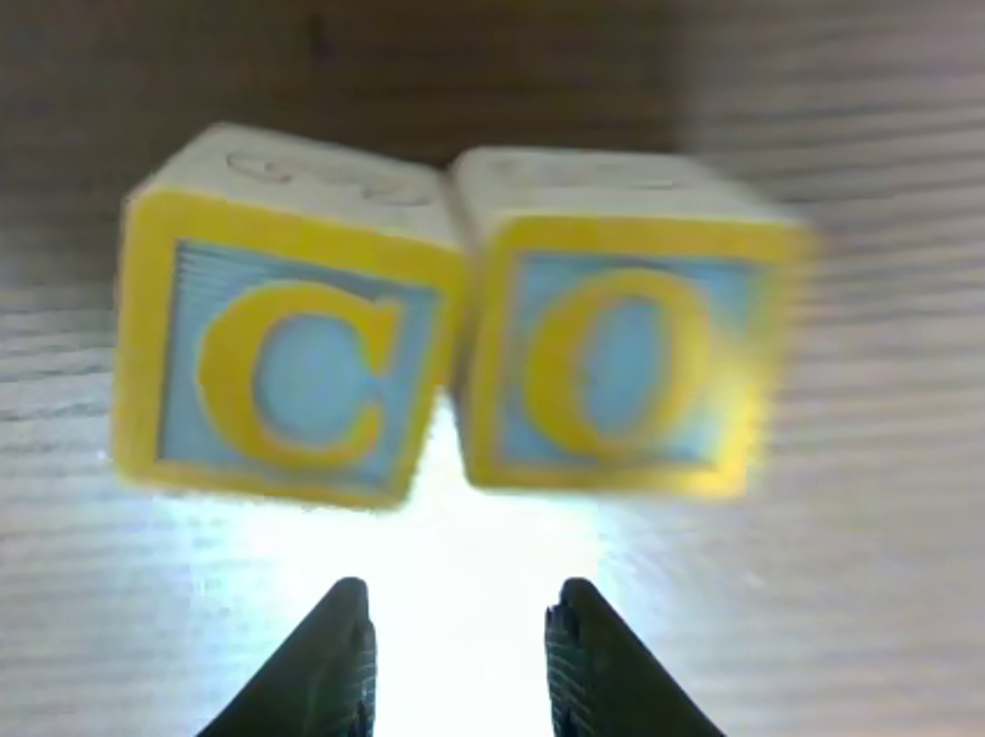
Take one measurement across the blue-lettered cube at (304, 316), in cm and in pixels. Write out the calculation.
Physical size ≈ 2.9 cm
Edge pixels: (120, 298), (454, 331)
Size in the image = √((454 - 120)² + (331 - 298)²) = 336 px
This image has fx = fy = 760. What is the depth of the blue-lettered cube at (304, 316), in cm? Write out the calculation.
Distance = focal length × physical size / size in the image = 760 × 2.9 / 336 = 6.6 cm
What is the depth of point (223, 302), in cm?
6.5
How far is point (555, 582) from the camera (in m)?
0.12
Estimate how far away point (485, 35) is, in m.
0.09
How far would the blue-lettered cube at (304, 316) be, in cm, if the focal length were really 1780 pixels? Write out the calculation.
Distance = focal length × physical size / size in the image = 1780 × 2.9 / 336 = 15.4 cm
